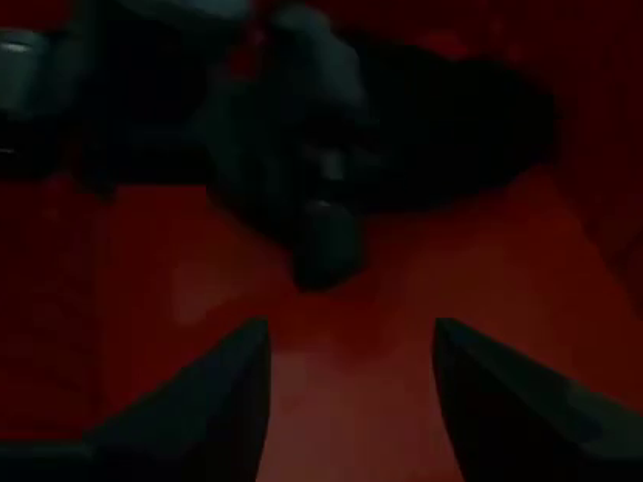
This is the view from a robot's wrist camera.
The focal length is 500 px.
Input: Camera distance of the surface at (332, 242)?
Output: It's 28 centimetres away.
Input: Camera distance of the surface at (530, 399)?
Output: It's 7 centimetres away.
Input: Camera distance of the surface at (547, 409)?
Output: It's 7 centimetres away.
